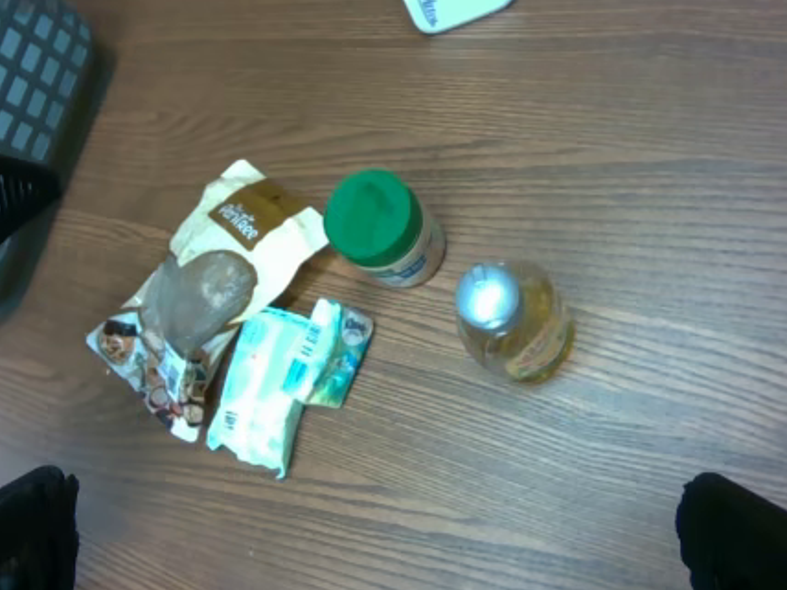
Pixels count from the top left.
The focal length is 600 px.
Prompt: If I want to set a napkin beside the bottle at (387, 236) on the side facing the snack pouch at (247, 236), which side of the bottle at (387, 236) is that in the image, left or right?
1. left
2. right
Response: 1.

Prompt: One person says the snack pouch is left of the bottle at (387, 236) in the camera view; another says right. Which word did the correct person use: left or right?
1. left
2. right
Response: 1.

